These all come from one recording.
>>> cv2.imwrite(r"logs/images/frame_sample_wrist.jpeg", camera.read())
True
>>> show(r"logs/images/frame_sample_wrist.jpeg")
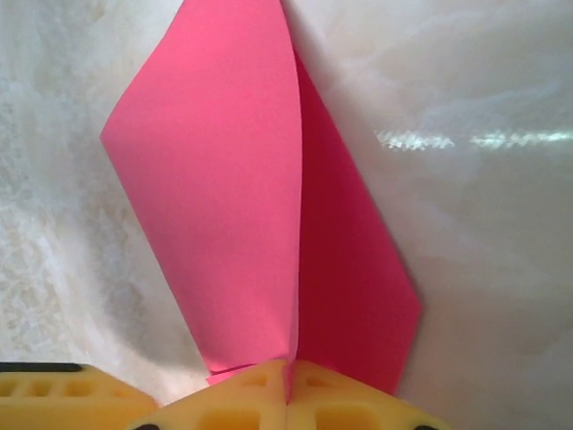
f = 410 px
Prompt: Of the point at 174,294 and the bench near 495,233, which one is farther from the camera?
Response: The point at 174,294

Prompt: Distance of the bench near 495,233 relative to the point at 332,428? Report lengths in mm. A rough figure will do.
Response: 45 millimetres

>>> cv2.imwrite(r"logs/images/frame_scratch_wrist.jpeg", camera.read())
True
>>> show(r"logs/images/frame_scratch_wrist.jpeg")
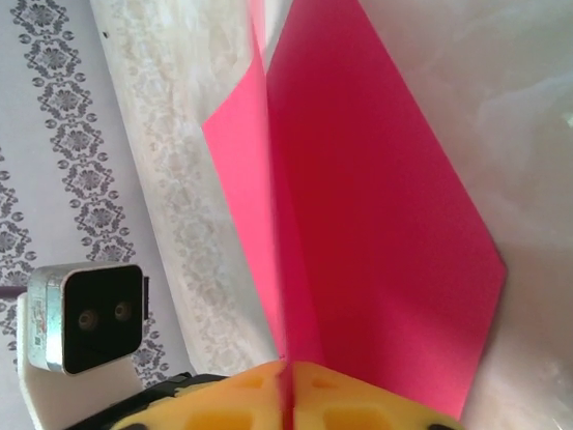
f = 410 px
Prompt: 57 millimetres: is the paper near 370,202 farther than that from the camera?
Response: Yes

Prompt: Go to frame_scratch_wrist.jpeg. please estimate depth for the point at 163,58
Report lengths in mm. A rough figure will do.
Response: 287 millimetres

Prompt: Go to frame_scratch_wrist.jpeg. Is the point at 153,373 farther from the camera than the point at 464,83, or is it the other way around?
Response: The point at 153,373

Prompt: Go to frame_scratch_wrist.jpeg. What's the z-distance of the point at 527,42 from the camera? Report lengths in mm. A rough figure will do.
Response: 69 millimetres

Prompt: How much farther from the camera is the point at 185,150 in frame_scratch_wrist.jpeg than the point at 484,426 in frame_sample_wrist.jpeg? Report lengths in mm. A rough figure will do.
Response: 220 millimetres

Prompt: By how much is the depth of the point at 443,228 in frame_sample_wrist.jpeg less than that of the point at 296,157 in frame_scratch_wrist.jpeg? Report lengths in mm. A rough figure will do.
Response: 67 millimetres

